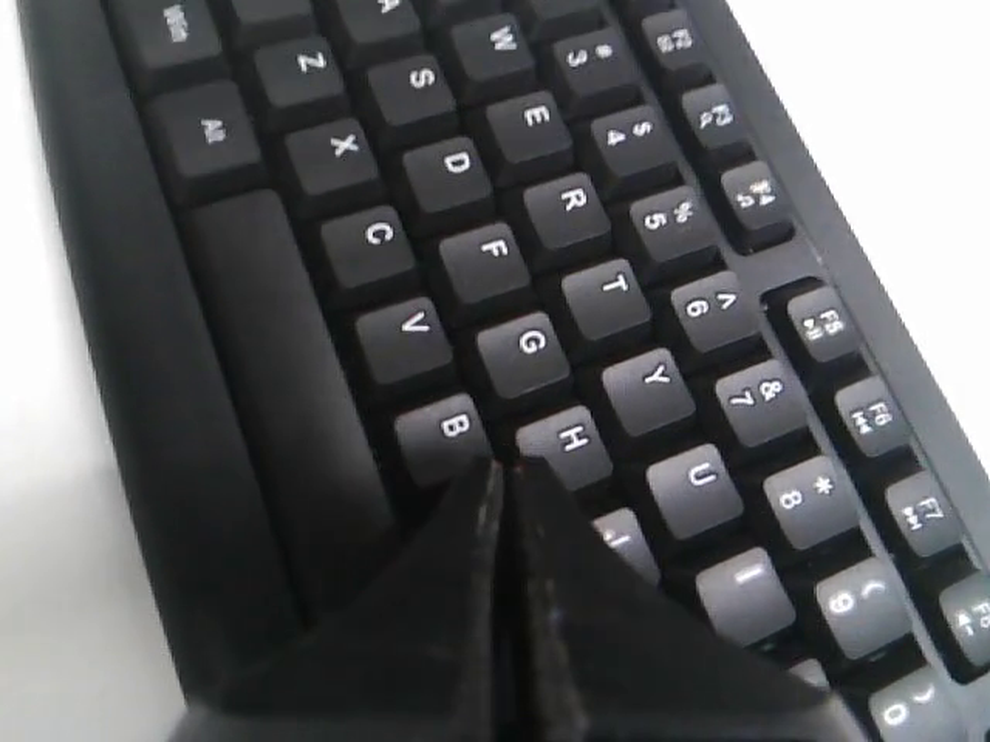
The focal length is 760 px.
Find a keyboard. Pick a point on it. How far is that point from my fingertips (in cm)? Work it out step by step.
Where the fingertips would meet: pixel (504, 553), depth ~ 12.0 cm
Keyboard: pixel (390, 243), depth ~ 13.8 cm
Forward = object depth - fingertip depth = 13.8 - 12.0 = 1.8 cm
Right of the fingertips ~ -2.0 cm
Down from the fingertips ~ -5.1 cm
Distance = sqrt(forward**2 + right**2 + down**2) = sqrt(1.8**2 + (-2.0)**2 + (-5.1)**2) = 5.8 cm
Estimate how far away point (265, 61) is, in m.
0.14
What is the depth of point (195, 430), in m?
0.13
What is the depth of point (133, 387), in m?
0.13
